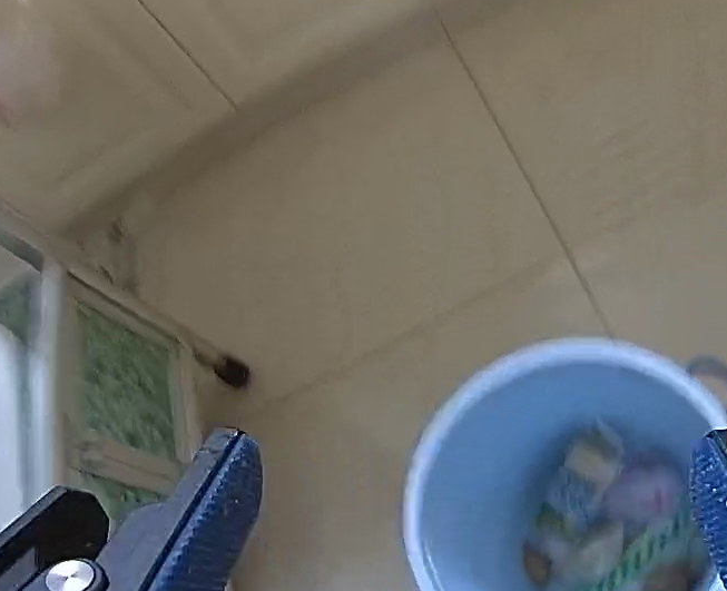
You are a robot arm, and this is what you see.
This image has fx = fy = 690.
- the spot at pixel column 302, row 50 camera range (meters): 1.017
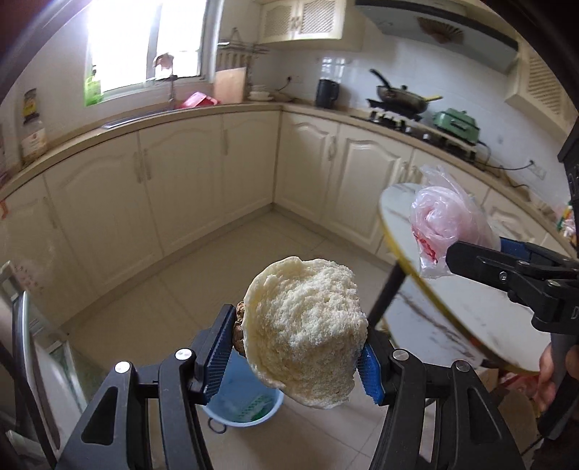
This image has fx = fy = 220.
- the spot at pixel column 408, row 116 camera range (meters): 1.065
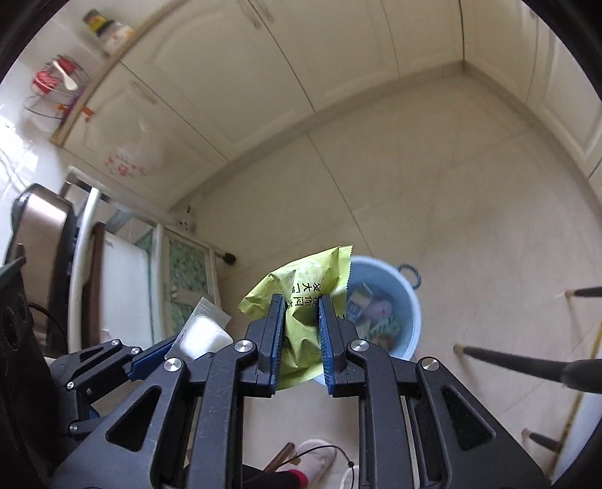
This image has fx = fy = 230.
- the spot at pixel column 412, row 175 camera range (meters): 0.697
